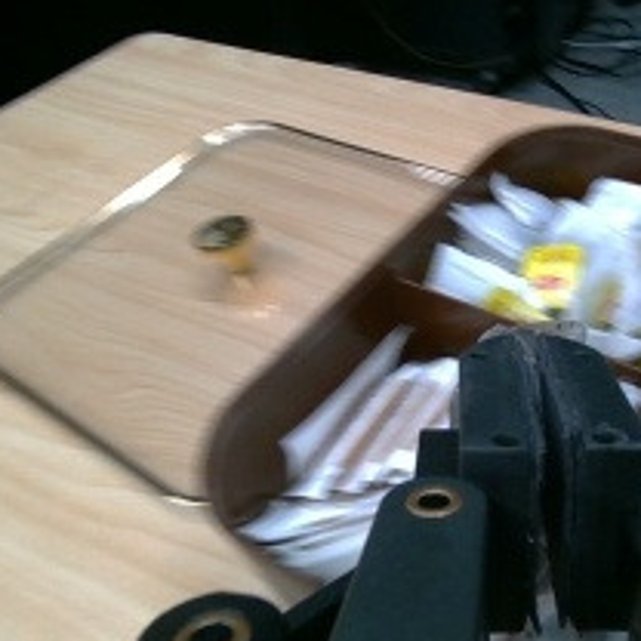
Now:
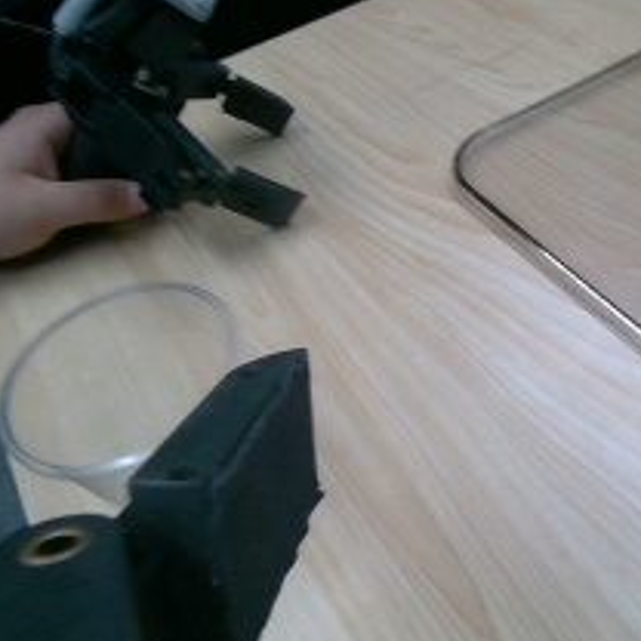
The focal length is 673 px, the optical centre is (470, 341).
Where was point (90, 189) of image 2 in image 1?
out of view
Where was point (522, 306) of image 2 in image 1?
[12, 461]
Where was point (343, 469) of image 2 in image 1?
out of view
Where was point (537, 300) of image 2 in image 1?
[29, 450]
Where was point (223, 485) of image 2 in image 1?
on the gripper
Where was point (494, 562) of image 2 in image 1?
out of view
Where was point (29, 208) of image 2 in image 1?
out of view
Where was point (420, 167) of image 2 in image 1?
out of view
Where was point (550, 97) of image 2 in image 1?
[72, 233]
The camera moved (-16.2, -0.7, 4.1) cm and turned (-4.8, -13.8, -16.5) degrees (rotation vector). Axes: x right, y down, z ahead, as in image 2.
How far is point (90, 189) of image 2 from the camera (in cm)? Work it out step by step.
In image 1: out of view, so can't triangulate
Depth: about 35.2 cm
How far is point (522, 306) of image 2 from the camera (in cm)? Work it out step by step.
In image 1: (12, 461)
Lens distortion: small
With the camera's turn undone = (12, 461) rotated by (4.8, 13.8, 16.5) degrees = (214, 297)
Disparity in x = 214 - 522 = -308 px
Pixels from centre = 214 - 470 = -256 px
Depth = (focal length * move right - pixels from centre * move ahead) / disparity = (673 * (-16.2) - (-256) * 4.1) / (-308) = (-10902.6 - (-1049.6)) / (-308) = -9853 / (-308) = 32.0 cm
